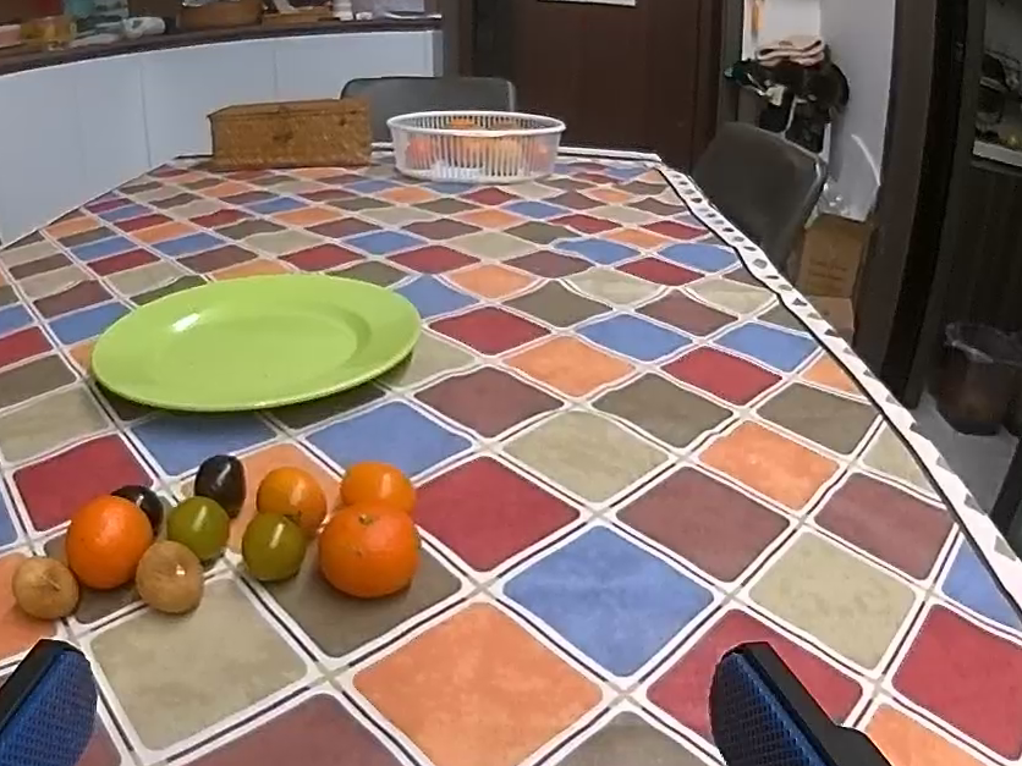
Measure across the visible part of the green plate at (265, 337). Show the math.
Real span ≈ 22.1 cm
Edge pixels: (92, 362), (419, 323)
Span in pixels = √((419 − 92)² + (362 − 323)²) = 329 px
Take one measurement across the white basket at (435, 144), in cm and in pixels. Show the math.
Real span ≈ 23.6 cm
Edge pixels: (393, 147), (558, 147)
Span in pixels = 558 − 393 = 165 px
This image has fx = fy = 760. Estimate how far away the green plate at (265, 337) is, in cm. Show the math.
Distance from the camera = focal length × real span / span in pixels = 760 × 22.1 / 329 = 51.1 cm
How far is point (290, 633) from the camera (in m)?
0.285
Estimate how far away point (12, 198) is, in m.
1.530
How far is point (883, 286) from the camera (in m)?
1.815
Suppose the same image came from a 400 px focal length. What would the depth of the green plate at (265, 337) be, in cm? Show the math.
Distance from the camera = focal length × real span / span in pixels = 400 × 22.1 / 329 = 26.9 cm
